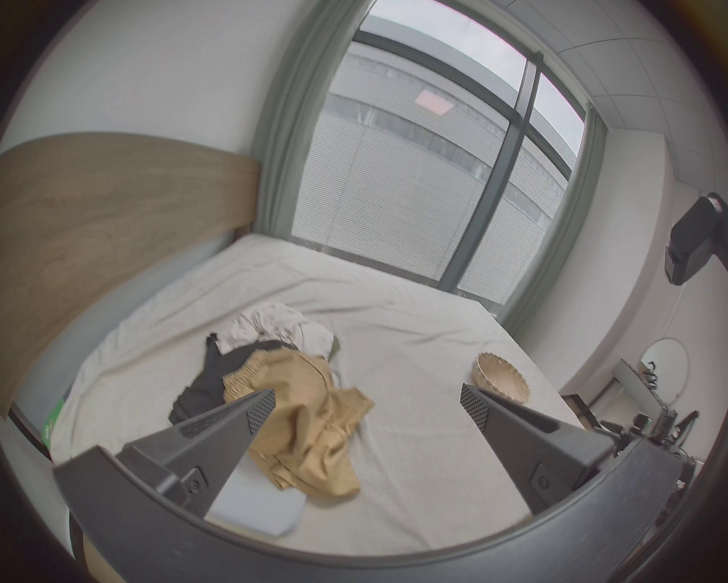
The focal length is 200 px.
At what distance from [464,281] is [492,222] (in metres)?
0.542

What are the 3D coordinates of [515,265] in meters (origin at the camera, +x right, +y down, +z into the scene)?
(1.411, -0.241, 1.525)

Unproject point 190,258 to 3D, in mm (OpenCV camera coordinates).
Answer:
(-750, -146, 676)

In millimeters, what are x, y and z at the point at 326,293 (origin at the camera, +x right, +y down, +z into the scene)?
(-162, 6, 870)

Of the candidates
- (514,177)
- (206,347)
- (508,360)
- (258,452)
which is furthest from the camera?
(514,177)

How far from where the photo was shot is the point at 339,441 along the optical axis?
12.19 inches

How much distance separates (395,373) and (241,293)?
60.3cm

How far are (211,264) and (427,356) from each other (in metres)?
0.973

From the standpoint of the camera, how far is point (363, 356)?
61.4cm

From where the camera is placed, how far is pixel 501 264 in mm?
1517

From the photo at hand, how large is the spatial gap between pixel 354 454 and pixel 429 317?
79.8 cm

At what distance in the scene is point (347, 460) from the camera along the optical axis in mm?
310

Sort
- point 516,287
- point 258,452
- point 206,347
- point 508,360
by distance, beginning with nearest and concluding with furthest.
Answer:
point 258,452 → point 206,347 → point 508,360 → point 516,287

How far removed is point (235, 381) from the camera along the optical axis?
27.7 centimetres

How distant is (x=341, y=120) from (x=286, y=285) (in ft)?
3.808

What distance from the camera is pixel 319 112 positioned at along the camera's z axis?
90.4 centimetres

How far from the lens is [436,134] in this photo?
1125 millimetres

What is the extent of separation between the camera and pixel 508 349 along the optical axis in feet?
3.341

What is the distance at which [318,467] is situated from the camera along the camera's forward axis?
0.848 ft

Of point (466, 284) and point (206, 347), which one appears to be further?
point (466, 284)

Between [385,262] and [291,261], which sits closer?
[291,261]

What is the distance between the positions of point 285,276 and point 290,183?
640mm
